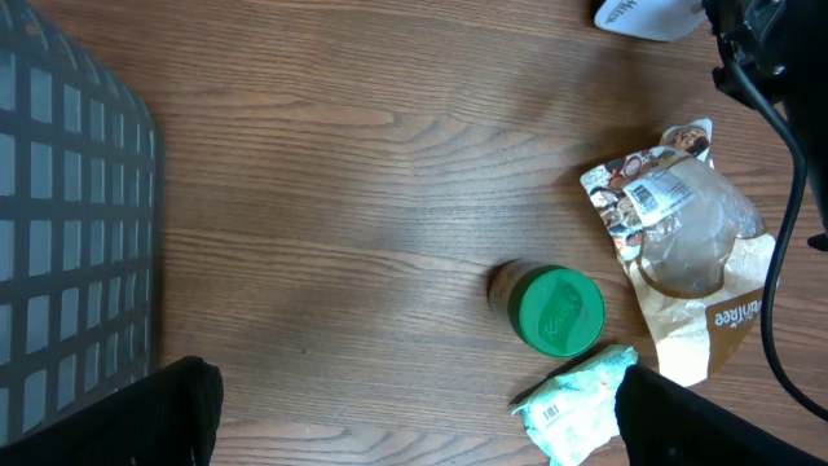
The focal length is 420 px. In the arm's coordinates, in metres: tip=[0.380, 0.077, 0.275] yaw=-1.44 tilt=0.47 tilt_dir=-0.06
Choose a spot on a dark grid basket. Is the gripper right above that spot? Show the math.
Dark grid basket: at (82, 148)
Where the gripper would land: (384, 272)
Offset right in the image: about -0.165 m
Offset up in the image: about 0.078 m
Image right, in the arm's axes = (cos(yaw), sin(yaw)) = (cos(-1.44), sin(-1.44)) = (0.130, -0.991)
Image up, in the arm's axes = (-sin(yaw), cos(yaw)) = (0.991, 0.130)
Move = offset right * image right + offset up * image up = -0.165 * (0.130, -0.991) + 0.078 * (0.991, 0.130) = (0.056, 0.174) m
Goal = tip + move = (0.380, 0.077) + (0.056, 0.174) = (0.436, 0.251) m
Length of the move = sqrt(0.056^2 + 0.174^2) = 0.183 m
Lined up (within 0.02 m)? 0.183 >= 0.02, so no
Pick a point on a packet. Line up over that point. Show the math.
Packet: at (682, 220)
Where the gripper would land: (384, 272)
Offset right in the image: about 0.245 m
Offset up in the image: about 0.048 m
Image right, in the arm's axes = (cos(yaw), sin(yaw)) = (cos(-1.44), sin(-1.44)) = (0.130, -0.991)
Image up, in the arm's axes = (-sin(yaw), cos(yaw)) = (0.991, 0.130)
Move = offset right * image right + offset up * image up = 0.245 * (0.130, -0.991) + 0.048 * (0.991, 0.130) = (0.079, -0.237) m
Goal = tip + move = (0.380, 0.077) + (0.079, -0.237) = (0.459, -0.160) m
Length of the move = sqrt(0.079^2 + (-0.237)^2) = 0.250 m
Lined up already (within 0.02 m)? 0.250 >= 0.02, so no
